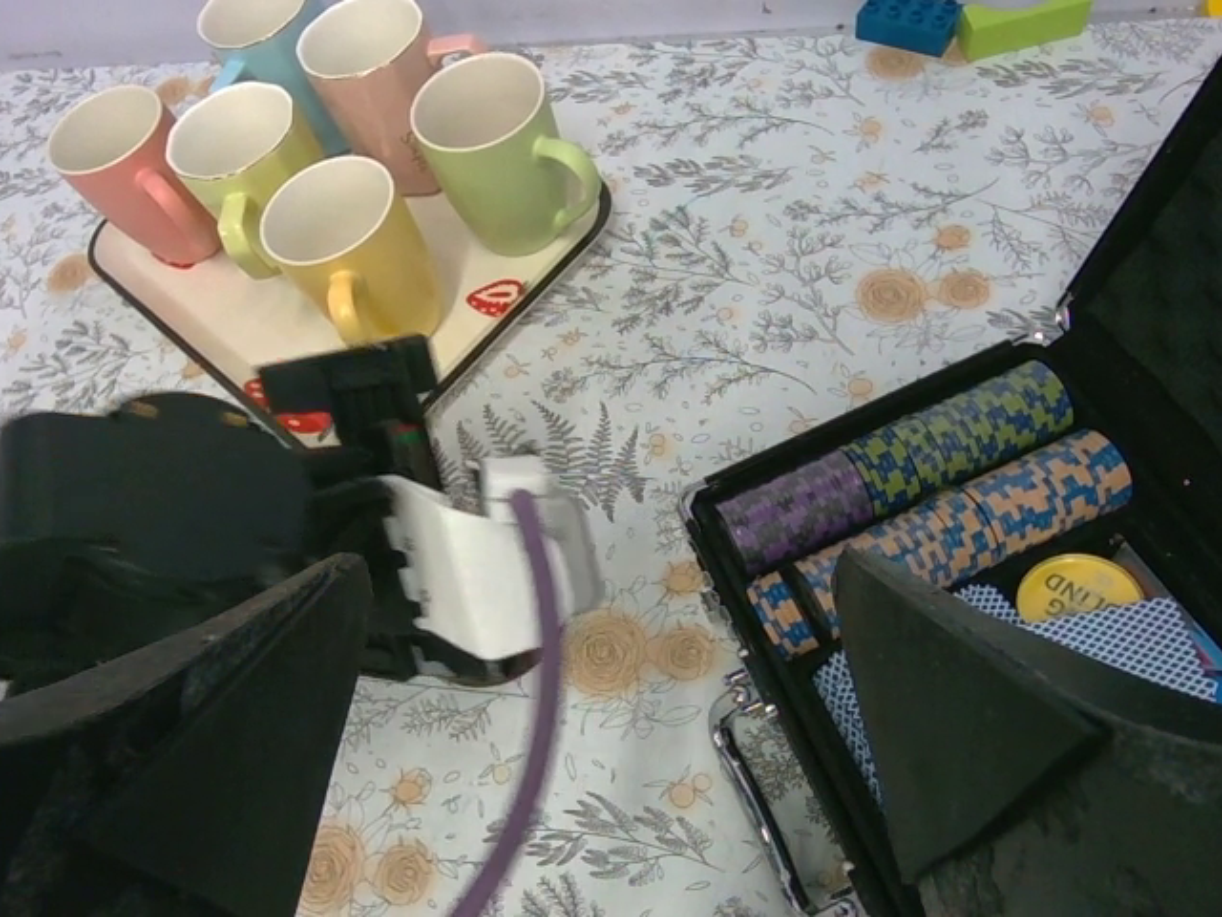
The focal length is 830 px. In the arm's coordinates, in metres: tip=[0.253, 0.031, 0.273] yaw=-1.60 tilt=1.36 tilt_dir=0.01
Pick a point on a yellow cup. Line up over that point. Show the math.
Yellow cup: pixel (337, 201)
Spot straight below the gripper: (729, 767)
Gap right in the image: about -0.196 m
Gap up in the image: about 0.307 m
Image right, in the arm's axes = (cos(yaw), sin(yaw)) = (cos(-1.60), sin(-1.60)) = (-0.029, -1.000)
Image up, in the arm's axes = (-sin(yaw), cos(yaw)) = (1.000, -0.029)
Move = gap right * image right + gap up * image up = -0.196 * (-0.029, -1.000) + 0.307 * (1.000, -0.029) = (0.313, 0.187) m
Target = tip + move = (0.253, 0.031) + (0.313, 0.187) = (0.566, 0.218) m
Length of the move = sqrt(0.313^2 + 0.187^2) = 0.365 m
Lined up before the move (within 0.02 m)? 0.365 >= 0.02, so no
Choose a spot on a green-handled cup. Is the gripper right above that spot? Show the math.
Green-handled cup: pixel (499, 157)
Spot straight below the gripper: (729, 767)
Gap right in the image: about -0.096 m
Gap up in the image: about 0.315 m
Image right, in the arm's axes = (cos(yaw), sin(yaw)) = (cos(-1.60), sin(-1.60)) = (-0.029, -1.000)
Image up, in the arm's axes = (-sin(yaw), cos(yaw)) = (1.000, -0.029)
Move = gap right * image right + gap up * image up = -0.096 * (-0.029, -1.000) + 0.315 * (1.000, -0.029) = (0.318, 0.087) m
Target = tip + move = (0.253, 0.031) + (0.318, 0.087) = (0.571, 0.118) m
Length of the move = sqrt(0.318^2 + 0.087^2) = 0.330 m
Lined up (within 0.02 m)? 0.330 >= 0.02, so no
